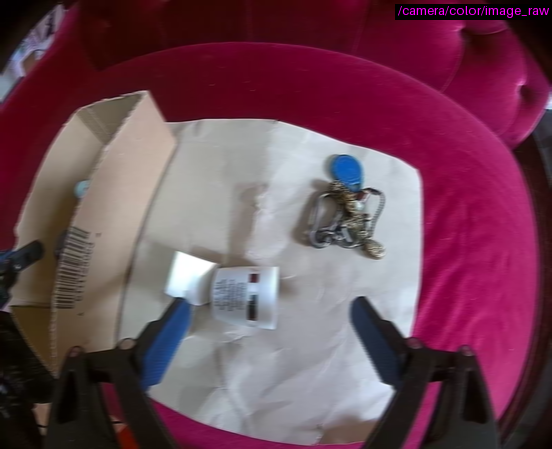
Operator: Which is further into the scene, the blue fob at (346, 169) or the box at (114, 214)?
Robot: the blue fob
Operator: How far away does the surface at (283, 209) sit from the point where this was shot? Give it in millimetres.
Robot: 157 mm, roughly.
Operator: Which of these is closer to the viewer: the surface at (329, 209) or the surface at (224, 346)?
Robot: The surface at (224, 346) is the nearer one.
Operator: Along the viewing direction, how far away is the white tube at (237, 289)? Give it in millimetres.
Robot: Its depth is about 114 mm.
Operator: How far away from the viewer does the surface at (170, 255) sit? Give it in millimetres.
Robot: Somewhere near 151 mm.
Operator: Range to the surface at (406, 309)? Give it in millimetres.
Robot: Approximately 136 mm.
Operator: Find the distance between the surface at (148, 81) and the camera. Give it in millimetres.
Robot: Roughly 212 mm from the viewpoint.
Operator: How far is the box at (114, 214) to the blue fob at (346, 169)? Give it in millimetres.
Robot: About 179 mm, straight-line.
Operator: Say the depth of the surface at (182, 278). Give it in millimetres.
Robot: About 125 mm from the camera.
